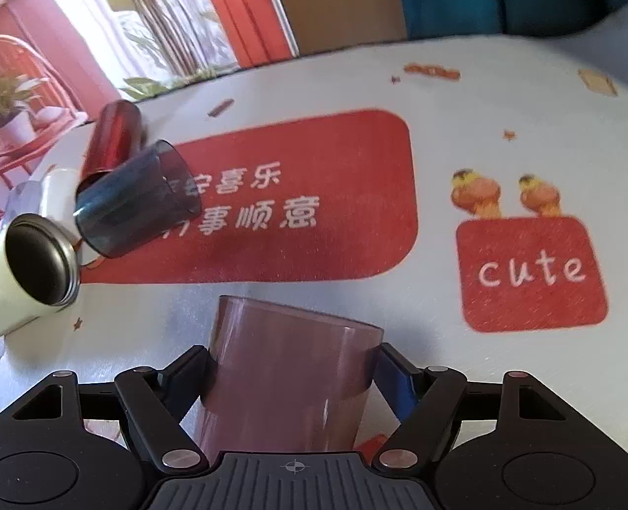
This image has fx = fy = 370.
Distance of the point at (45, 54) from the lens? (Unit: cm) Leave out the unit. 54.3
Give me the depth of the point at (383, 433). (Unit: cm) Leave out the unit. 16.5
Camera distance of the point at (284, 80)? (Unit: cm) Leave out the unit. 39.5
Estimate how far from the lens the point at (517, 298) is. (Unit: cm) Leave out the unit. 18.5
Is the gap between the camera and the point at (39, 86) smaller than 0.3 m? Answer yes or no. No.
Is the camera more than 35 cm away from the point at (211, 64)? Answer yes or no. Yes.
